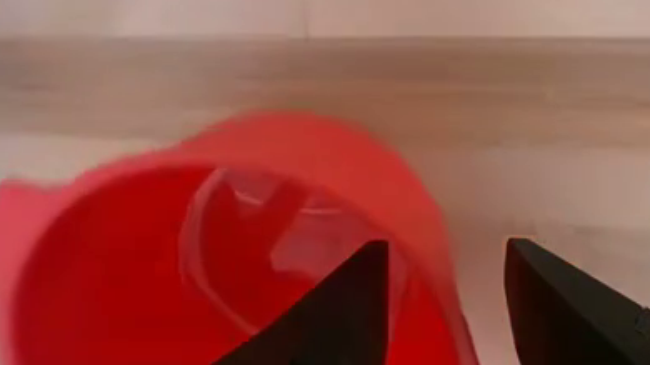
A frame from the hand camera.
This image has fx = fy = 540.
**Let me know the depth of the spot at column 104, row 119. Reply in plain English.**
Roughly 15.2 centimetres.

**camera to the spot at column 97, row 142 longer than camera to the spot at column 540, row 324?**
yep

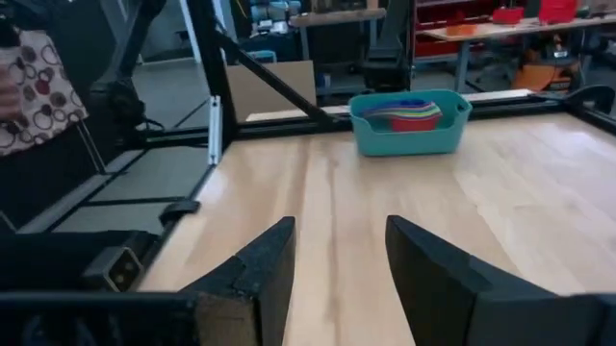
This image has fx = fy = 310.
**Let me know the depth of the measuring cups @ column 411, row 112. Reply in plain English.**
Roughly 54.5 centimetres.

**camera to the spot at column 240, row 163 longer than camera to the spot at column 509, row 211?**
yep

